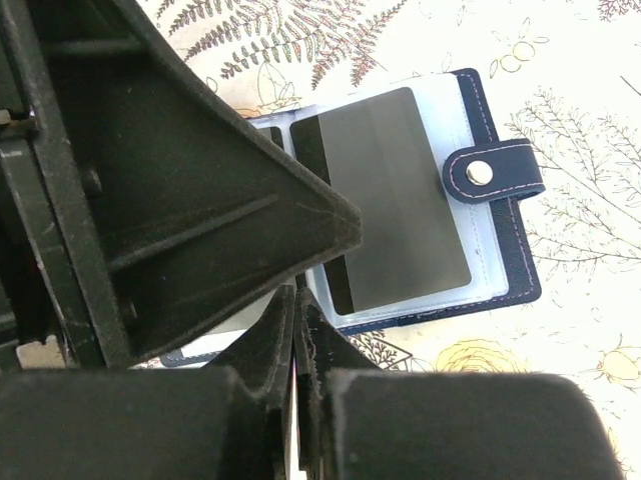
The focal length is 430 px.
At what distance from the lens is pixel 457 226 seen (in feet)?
0.574

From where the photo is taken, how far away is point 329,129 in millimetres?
184

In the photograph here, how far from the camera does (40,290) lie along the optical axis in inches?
3.33

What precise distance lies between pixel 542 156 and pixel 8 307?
0.634 feet

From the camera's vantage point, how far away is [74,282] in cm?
7.8

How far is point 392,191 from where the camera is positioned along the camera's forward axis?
0.585 ft

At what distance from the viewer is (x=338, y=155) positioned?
0.182 m

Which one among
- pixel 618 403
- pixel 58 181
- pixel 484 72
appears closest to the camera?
pixel 58 181

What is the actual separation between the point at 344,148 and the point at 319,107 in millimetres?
29

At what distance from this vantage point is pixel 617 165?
0.603 ft

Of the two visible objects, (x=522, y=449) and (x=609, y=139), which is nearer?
(x=522, y=449)

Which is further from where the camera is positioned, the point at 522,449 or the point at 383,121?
the point at 383,121

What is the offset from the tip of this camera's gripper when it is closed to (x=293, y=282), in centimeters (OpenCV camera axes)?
(-0.2, -0.3, 2.5)

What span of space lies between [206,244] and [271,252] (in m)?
0.019

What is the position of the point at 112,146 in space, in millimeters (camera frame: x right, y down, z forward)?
(-42, -19, 86)

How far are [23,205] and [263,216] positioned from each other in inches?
2.15

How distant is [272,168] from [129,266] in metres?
0.043

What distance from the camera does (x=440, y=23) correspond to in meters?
0.202

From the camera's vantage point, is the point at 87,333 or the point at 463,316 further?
the point at 463,316

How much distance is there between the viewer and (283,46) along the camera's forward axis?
0.680ft

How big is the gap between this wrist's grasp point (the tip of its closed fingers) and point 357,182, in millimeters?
58

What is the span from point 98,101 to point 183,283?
0.044m

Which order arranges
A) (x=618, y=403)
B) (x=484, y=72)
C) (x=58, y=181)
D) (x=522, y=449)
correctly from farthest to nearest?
(x=484, y=72), (x=618, y=403), (x=58, y=181), (x=522, y=449)

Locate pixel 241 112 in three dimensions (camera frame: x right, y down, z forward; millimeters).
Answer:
(-37, -60, 204)

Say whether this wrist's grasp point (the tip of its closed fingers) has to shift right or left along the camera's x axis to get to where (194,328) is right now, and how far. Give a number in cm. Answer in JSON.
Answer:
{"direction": "left", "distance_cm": 2.0}

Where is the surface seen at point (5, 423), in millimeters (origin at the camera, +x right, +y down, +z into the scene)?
(-23, 13, 30)

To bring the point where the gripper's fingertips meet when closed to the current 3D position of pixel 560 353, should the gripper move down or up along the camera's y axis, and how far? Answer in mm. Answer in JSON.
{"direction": "down", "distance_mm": 25}
